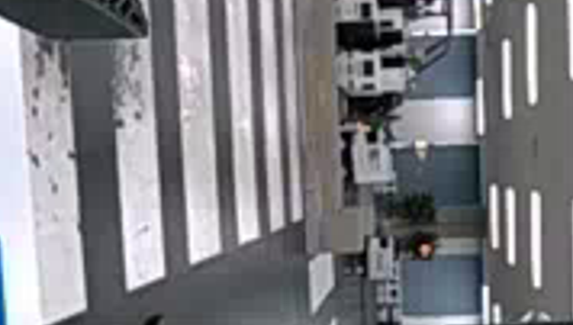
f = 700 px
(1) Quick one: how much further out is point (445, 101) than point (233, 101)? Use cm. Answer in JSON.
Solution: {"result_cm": 627}
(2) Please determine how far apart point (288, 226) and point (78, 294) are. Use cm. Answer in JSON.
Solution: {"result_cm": 369}
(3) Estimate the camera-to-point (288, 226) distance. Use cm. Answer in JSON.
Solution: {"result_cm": 600}
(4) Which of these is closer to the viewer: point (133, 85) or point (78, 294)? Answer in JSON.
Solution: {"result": "point (78, 294)"}
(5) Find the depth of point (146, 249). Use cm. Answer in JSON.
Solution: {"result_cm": 295}
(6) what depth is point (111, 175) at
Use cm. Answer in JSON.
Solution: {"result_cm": 268}
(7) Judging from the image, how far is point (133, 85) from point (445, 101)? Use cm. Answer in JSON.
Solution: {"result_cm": 839}
